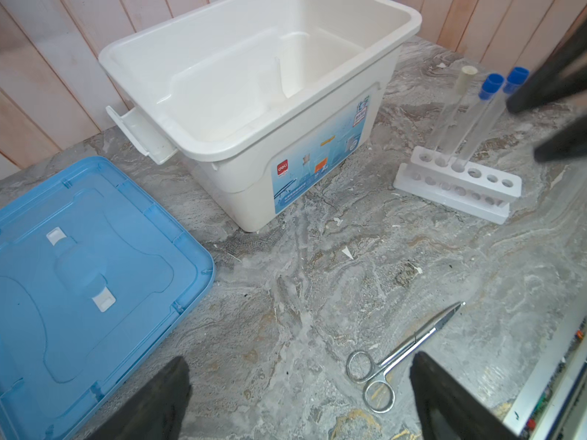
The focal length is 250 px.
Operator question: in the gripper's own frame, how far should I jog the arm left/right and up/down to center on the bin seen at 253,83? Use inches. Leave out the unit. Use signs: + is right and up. [-2.9, 4.1]
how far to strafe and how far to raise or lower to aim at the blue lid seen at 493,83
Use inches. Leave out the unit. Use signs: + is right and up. [7.6, 3.8]
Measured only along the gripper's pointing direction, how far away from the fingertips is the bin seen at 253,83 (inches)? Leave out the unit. 16.8
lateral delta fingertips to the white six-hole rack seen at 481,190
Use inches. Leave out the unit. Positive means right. 9.8
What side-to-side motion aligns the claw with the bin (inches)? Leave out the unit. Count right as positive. -2.9
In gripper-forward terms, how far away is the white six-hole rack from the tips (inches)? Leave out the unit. 9.9
